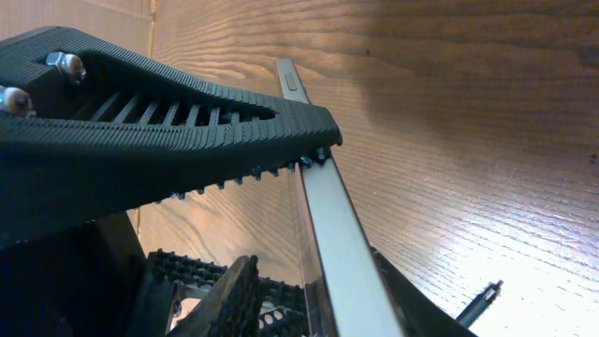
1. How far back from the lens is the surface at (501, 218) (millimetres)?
Roughly 158 mm.
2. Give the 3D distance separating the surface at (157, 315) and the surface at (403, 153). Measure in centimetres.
Somewhere around 16.5 cm.
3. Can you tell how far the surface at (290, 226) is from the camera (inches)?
Roughly 11.6 in.
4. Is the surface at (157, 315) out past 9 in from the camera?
Nope.
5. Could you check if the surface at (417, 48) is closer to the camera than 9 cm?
Nope.
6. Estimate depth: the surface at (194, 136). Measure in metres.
Somewhere near 0.054 m.
